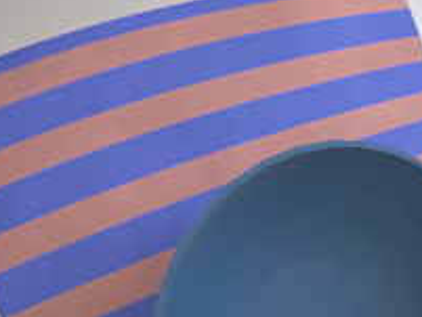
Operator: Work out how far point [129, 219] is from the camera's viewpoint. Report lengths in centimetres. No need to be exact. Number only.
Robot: 23
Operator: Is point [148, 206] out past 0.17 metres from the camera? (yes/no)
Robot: yes
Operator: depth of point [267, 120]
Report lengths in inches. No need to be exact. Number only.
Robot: 10
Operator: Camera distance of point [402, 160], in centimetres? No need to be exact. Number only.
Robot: 21
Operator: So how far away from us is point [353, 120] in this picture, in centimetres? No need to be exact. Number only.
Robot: 26
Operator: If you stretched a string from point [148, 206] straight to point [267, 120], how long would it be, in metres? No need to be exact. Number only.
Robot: 0.07
